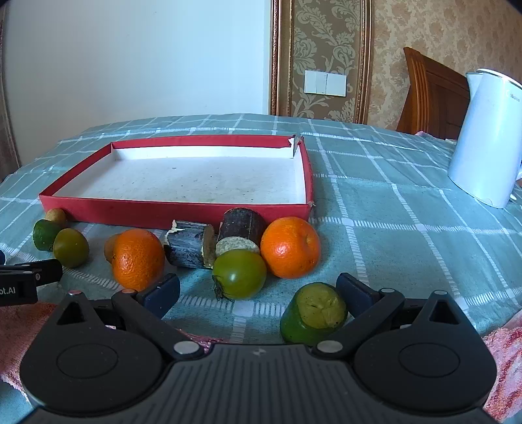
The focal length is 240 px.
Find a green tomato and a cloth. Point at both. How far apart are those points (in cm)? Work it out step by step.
Green tomato: at (240, 270), depth ≈ 14.1 cm
Cloth: at (390, 218), depth ≈ 23.6 cm
Offset across the image ≈ 15.6 cm
Depth offset = 23.6 - 14.1 = 9.5 cm
Distance = √(offset across the image² + depth offset²) = √(15.6² + 9.5²) = 18.3 cm
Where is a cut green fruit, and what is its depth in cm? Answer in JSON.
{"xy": [316, 311], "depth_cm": 11.6}
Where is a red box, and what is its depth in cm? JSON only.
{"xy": [129, 183], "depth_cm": 28.9}
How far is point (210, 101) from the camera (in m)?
0.836
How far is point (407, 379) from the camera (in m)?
0.039
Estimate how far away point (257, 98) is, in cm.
85.8
